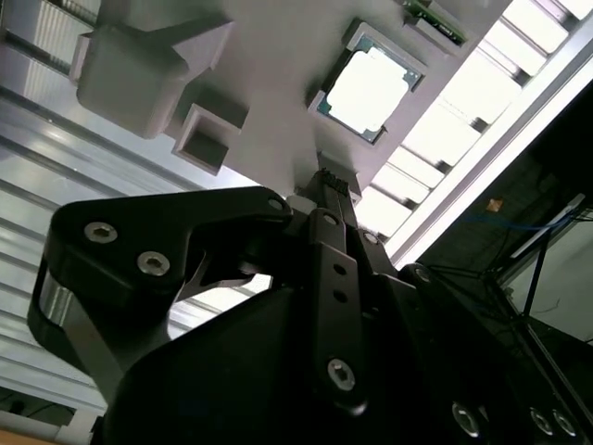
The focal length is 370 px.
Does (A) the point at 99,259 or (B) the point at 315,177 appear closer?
(A) the point at 99,259

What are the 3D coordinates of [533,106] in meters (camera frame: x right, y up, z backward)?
(0.173, 0.083, -0.263)

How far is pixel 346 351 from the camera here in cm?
7.1

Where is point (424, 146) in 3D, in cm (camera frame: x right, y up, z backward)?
(9.9, 5.7, -28.0)

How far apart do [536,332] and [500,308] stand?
0.420 m

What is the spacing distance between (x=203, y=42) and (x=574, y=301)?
5.115 feet

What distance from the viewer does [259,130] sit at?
0.266 meters

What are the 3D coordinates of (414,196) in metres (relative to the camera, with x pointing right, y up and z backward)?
(0.099, 0.021, -0.303)

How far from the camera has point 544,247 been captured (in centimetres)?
109.9

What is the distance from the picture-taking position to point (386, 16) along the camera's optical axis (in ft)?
0.742

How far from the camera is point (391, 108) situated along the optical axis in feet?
0.801

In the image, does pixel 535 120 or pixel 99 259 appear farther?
pixel 535 120

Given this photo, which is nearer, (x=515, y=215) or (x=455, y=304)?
(x=455, y=304)

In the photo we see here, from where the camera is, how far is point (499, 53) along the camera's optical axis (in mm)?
245

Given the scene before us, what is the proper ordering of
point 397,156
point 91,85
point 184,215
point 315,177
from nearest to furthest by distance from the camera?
point 184,215 < point 91,85 < point 315,177 < point 397,156

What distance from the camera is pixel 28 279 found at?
1.153ft

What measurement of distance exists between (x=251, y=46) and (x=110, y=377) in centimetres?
22.0

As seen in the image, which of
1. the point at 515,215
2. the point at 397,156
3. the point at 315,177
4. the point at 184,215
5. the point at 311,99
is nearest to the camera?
the point at 184,215

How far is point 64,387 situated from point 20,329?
0.104 metres

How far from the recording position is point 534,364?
1.005 metres

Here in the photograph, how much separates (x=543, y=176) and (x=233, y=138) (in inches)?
45.94

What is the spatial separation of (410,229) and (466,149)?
8.0 cm

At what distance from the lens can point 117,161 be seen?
287 millimetres
